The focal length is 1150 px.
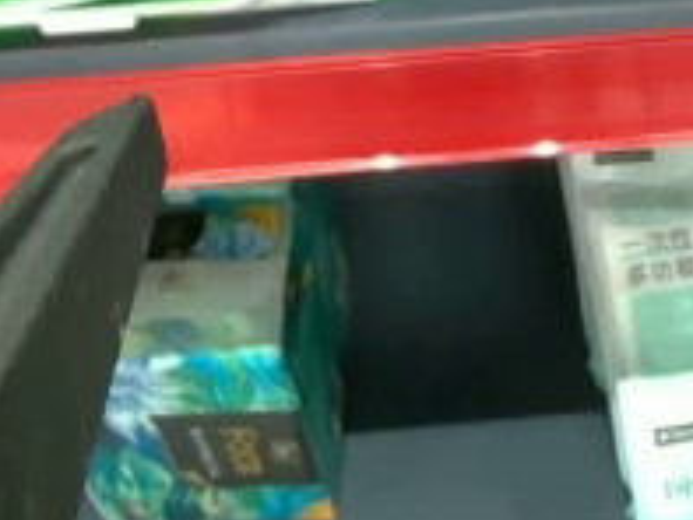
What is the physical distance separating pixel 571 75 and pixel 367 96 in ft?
0.217

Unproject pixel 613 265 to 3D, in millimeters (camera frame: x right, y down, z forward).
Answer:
(158, 4, 669)

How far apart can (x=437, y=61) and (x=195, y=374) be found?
0.273 meters

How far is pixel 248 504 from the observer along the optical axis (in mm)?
707

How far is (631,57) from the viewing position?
358 mm

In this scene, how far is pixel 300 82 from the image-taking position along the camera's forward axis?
37.1cm

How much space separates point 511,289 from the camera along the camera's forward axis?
2.609ft

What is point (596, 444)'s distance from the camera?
0.732 m

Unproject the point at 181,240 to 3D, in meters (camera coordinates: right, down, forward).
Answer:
(-0.085, -0.011, 0.620)

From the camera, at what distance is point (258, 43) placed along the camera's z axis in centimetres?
37.4

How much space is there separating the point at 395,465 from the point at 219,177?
1.299ft

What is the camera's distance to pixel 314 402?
2.157 feet

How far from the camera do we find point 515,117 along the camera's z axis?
37.0cm

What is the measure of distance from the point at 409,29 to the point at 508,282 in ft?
1.470

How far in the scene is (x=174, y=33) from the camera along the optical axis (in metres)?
0.382

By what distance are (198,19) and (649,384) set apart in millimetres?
393

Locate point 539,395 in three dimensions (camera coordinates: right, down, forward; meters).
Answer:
(0.129, 0.090, 0.760)
